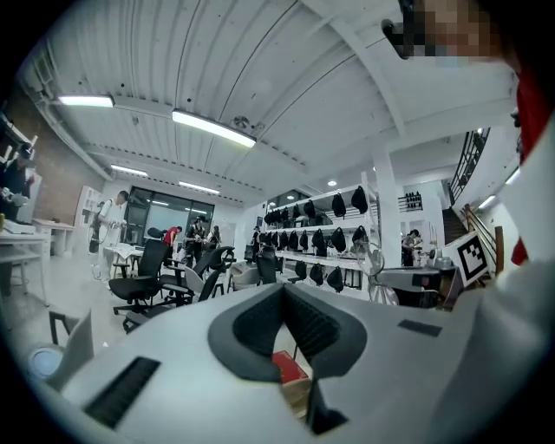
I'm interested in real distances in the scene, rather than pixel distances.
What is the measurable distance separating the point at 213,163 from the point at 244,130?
139.3cm

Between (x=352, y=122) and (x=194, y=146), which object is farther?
(x=194, y=146)

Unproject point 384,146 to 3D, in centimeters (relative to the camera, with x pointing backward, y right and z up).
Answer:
(-145.0, 152.3, 108.0)

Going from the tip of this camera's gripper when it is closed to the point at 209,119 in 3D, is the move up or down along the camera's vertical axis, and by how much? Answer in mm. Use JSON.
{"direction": "up", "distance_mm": 1312}

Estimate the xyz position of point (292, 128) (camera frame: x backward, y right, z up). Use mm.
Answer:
(-1774, 198, 1413)

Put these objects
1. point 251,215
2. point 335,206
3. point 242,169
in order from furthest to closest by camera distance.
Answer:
point 251,215 → point 242,169 → point 335,206

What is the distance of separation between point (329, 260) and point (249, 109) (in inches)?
88.08

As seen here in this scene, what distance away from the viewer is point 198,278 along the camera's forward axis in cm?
119.4

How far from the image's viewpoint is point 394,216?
52.07 inches

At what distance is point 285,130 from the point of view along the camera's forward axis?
5.978 feet

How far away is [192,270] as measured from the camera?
1237 mm

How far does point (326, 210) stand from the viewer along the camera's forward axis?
7.217ft

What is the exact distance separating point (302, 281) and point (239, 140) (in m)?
2.177

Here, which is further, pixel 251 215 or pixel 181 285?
pixel 251 215

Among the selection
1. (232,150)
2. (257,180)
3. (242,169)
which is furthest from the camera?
(257,180)

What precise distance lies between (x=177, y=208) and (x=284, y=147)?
164.08 inches

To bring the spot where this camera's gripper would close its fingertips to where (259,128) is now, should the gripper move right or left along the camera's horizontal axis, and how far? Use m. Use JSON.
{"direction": "left", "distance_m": 0.326}

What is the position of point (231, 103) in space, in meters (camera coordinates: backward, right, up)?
(-1.354, -0.655, 1.573)

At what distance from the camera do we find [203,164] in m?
2.823

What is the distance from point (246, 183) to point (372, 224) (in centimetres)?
344.2

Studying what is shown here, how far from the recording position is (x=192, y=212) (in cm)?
415.7

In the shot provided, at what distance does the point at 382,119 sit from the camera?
1.261m

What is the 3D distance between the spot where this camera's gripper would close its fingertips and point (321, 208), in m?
2.156

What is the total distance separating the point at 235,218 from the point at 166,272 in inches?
111.59

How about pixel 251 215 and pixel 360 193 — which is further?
pixel 251 215

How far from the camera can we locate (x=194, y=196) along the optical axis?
4210mm

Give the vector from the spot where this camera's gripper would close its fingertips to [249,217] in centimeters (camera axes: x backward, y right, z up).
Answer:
(-486.3, -118.6, 16.9)
